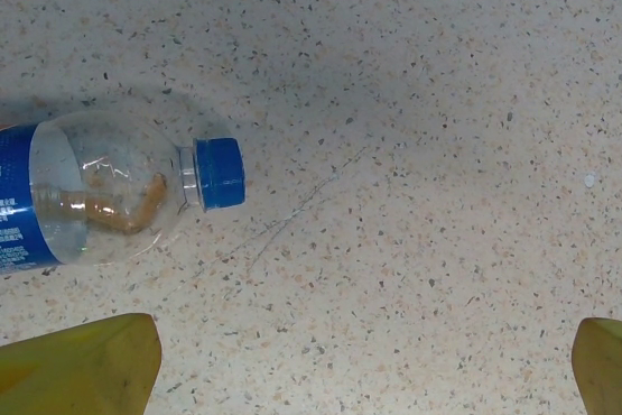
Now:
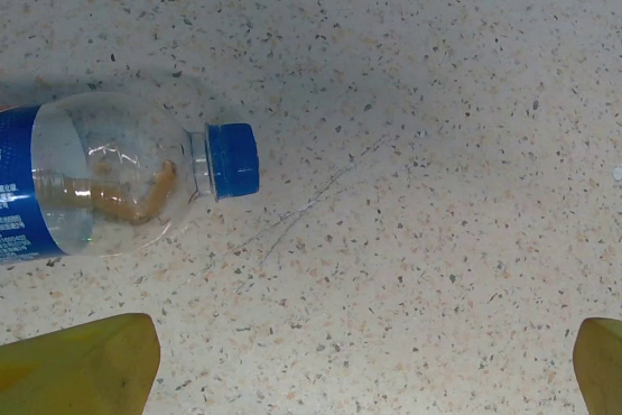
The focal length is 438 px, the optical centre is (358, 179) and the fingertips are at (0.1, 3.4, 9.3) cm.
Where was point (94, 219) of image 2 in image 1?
[88, 230]
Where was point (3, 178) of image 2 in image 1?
[3, 193]
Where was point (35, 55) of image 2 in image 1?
[31, 74]
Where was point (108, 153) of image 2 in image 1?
[101, 167]
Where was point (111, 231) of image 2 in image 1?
[104, 241]
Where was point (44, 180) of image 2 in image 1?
[41, 194]
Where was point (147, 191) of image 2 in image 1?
[139, 202]
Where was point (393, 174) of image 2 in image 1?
[374, 184]
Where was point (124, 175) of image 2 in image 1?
[117, 188]
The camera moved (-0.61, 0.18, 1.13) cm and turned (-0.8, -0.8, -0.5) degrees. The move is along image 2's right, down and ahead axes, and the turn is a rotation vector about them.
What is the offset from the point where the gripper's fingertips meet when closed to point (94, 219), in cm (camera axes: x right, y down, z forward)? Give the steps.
Same point in image 1: (88, 230)
Lens distortion: small
With the camera's turn undone = (88, 230) rotated by (0.8, 0.8, 0.5) degrees = (96, 221)
Parallax in x = 96 - 94 = 2 px, too small to triangulate
Depth: about 15.1 cm
Right of the camera = (x - centre x) * depth / focal length = (94 - 358) * 15.1 / 438 = -9.1 cm
Down from the camera = (y - centre y) * depth / focal length = (219 - 179) * 15.1 / 438 = 1.4 cm
Offset = (right, down, depth) - fingertips = (-9.1, 1.4, 15.1) - (0.1, 3.4, 9.3) = (-9.2, -2.0, 5.8) cm
Between the fingers? no
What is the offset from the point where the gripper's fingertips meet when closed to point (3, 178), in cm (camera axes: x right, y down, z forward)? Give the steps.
Same point in image 1: (3, 193)
Lens distortion: small, but the parallax is too slight for a reliable depth
Depth: about 13.5 cm
Right of the camera: about -11.1 cm
Down from the camera: about 0.0 cm
Offset = (right, down, depth) - fingertips = (-11.1, 0.0, 13.5) - (0.1, 3.4, 9.3) = (-11.2, -3.4, 4.2) cm
Between the fingers? no
